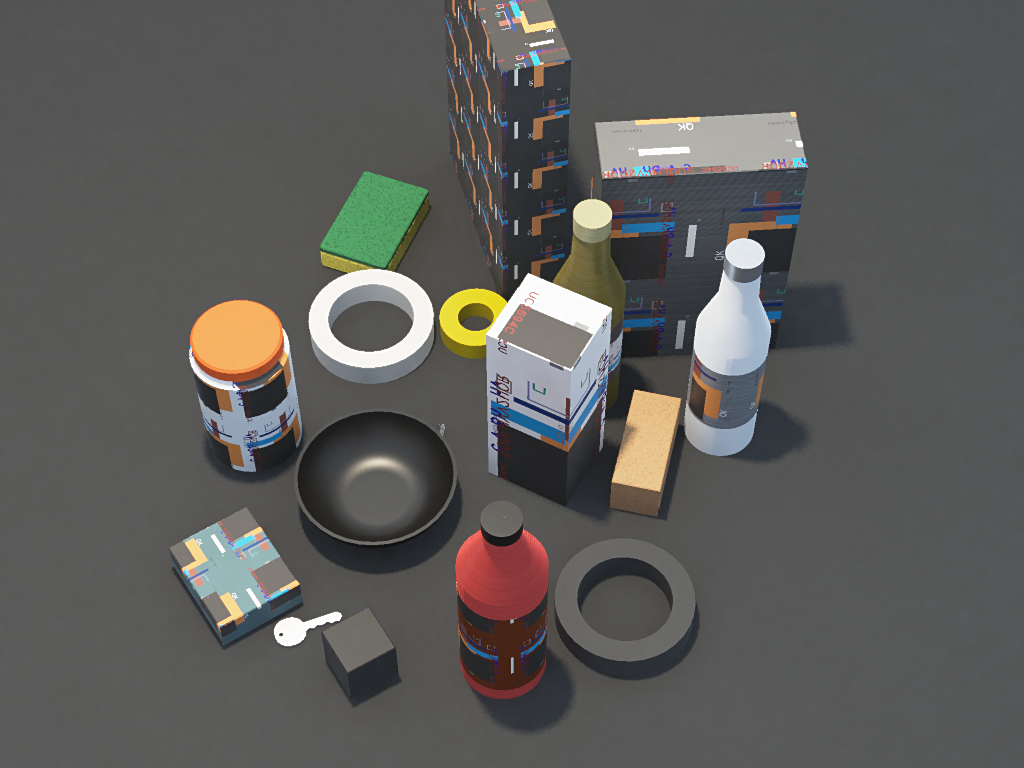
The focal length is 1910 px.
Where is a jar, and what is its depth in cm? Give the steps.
Position in the image: (246, 385)
Opposite edges: (198, 396), (293, 375)
Size in pixels = sqrt((293 - 198)^2 + (396 - 375)^2) = 97 px
True size ≈ 7.9 cm
Depth = focal length * true size / size in pixels = 1910 * 7.9 / 97 = 155.6 cm
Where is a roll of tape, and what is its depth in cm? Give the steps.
Position in the image: (376, 361)
Opposite edges: (309, 327), (433, 327)
Size in pixels = 433 - 309 = 124 px
True size ≈ 10.9 cm
Depth = focal length * true size / size in pixels = 1910 * 10.9 / 124 = 167.9 cm
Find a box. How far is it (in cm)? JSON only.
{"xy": [510, 132], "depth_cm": 153.1}
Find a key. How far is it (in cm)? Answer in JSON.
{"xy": [299, 628], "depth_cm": 151.9}
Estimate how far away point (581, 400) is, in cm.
149.7
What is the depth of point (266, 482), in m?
1.604
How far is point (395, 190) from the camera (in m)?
1.762
